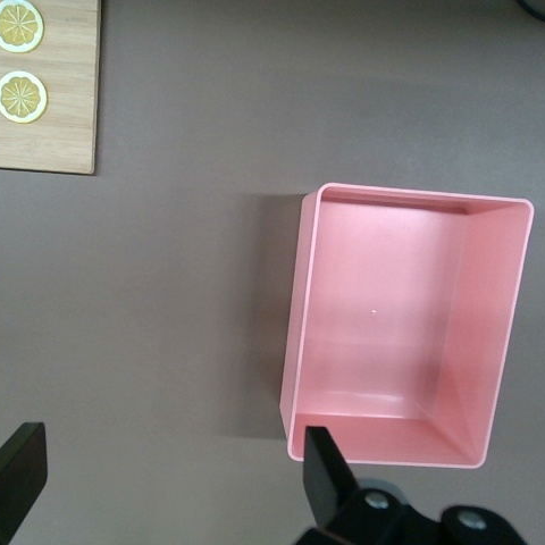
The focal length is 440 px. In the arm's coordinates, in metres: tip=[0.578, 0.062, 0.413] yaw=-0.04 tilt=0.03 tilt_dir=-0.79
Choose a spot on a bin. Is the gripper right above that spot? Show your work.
Bin: at (296, 329)
Spot straight below the gripper: (189, 276)
Error right in the image ≈ 0.129 m
Error up in the image ≈ -0.059 m
Image right, in the arm's axes = (cos(yaw), sin(yaw)) = (cos(-0.04), sin(-0.04)) = (0.999, -0.040)
Image up, in the arm's axes = (-sin(yaw), cos(yaw)) = (0.040, 0.999)
Move = error right × image right + error up × image up = 0.129 × (0.999, -0.040) + (-0.059) × (0.040, 0.999) = (0.127, -0.064) m
Target = tip + move = (0.578, 0.062) + (0.127, -0.064) = (0.705, -0.002) m
Distance to move = √(0.127² + (-0.064)²) = 0.142 m
Lined up (within 0.02 m)? 0.142 ≥ 0.02, so no
